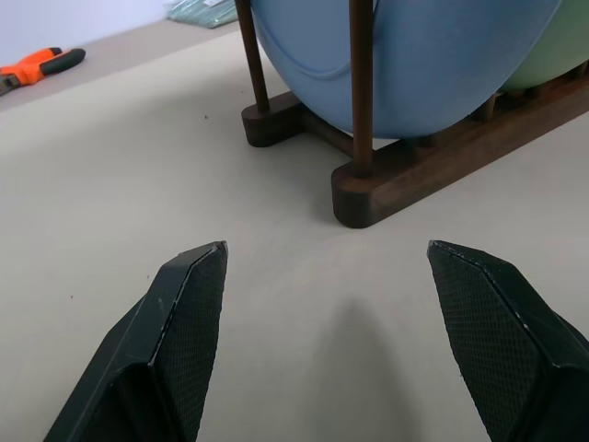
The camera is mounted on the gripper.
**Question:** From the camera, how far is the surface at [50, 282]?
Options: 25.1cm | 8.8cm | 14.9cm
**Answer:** 14.9cm

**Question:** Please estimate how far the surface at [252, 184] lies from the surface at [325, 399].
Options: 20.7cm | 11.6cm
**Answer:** 11.6cm

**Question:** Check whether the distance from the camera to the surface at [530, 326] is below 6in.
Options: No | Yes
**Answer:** Yes

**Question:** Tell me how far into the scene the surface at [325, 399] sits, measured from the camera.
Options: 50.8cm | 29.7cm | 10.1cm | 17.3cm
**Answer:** 10.1cm

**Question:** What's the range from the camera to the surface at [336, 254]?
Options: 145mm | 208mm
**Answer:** 145mm

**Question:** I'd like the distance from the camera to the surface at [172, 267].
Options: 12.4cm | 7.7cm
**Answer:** 7.7cm

